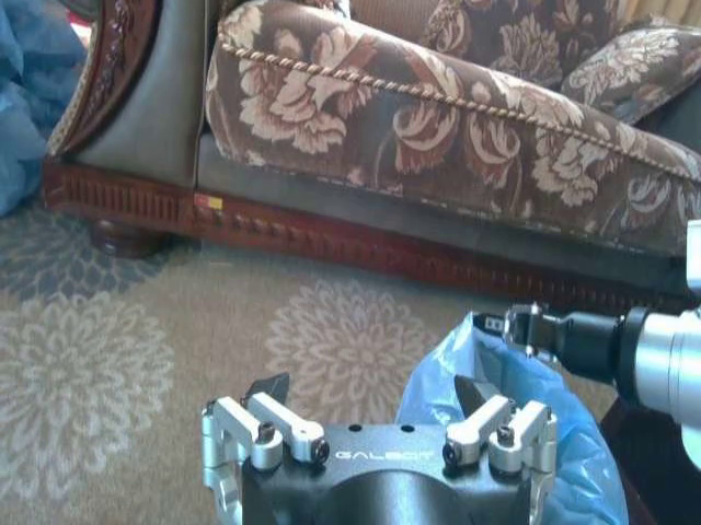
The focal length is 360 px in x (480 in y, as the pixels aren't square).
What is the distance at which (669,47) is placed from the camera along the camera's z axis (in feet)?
3.555

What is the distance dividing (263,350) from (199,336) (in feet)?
0.409

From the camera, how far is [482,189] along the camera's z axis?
2.478 feet

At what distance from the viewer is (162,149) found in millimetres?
690

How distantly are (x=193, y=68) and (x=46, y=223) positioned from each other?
47.1 centimetres

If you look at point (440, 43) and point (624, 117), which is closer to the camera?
point (624, 117)

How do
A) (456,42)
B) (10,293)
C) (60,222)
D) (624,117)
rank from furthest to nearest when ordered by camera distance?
(456,42) > (624,117) > (60,222) > (10,293)

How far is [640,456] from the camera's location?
65.3 centimetres

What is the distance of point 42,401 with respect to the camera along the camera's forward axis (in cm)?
52.9

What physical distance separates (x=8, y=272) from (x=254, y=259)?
1.546 ft

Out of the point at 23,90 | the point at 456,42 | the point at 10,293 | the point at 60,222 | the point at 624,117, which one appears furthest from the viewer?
the point at 456,42

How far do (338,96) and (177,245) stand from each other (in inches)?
19.98

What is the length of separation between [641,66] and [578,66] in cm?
23.4

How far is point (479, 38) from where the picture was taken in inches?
48.38

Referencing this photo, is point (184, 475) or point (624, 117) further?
point (624, 117)

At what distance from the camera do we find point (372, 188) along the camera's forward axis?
0.721 m

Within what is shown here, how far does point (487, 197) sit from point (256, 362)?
54.4cm

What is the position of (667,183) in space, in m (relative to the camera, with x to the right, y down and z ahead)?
(0.764, -0.151, 0.869)

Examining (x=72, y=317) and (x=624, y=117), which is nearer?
(x=72, y=317)

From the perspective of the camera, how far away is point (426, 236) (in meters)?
0.888

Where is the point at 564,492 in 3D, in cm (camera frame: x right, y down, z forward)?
(21.7, 17.7, 36.7)

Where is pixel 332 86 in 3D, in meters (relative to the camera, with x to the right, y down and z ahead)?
(-0.042, -0.240, 0.637)

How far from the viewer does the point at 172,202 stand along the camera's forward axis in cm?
73.6
